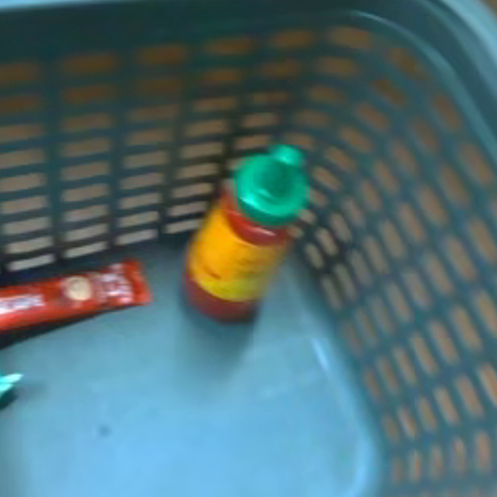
For this photo, is the red packet or the green cap closer to the camera?
The green cap.
I'd like to know the width of the green cap. (Unit: cm)
4.0 cm.
how far the green cap @ <270, 182> from the red packet @ <59, 298>
(Unit: cm)
17.8 cm.
